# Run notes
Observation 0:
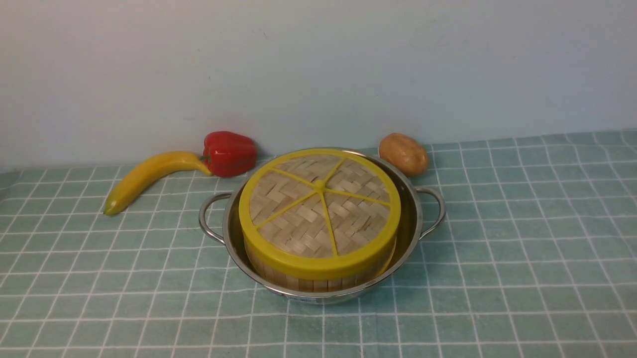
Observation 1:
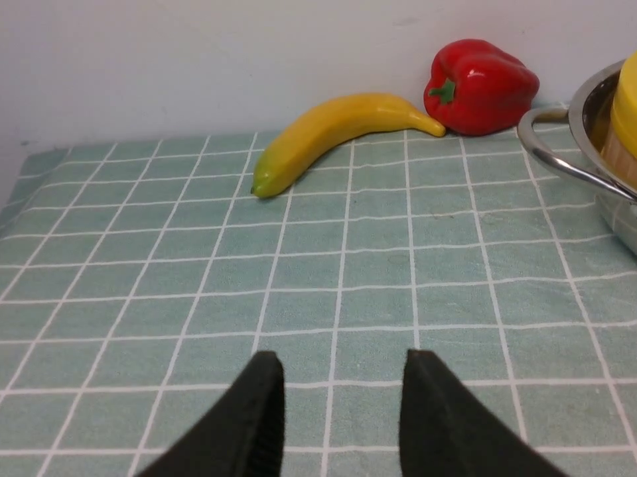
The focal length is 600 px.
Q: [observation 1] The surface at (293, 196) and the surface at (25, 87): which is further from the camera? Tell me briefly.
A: The surface at (25, 87), by depth.
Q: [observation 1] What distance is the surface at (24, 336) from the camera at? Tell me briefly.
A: 34.1 cm from the camera.
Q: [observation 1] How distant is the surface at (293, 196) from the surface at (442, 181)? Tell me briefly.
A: About 10.7 cm apart.
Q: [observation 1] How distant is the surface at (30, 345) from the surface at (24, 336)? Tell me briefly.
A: 1.0 cm or so.
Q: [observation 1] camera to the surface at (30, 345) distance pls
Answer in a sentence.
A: The camera is 33.4 cm from the surface at (30, 345).
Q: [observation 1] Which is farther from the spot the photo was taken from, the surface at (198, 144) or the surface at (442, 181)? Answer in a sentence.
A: It's the surface at (198, 144).
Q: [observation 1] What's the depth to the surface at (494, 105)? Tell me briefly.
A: Maybe 45.2 cm.
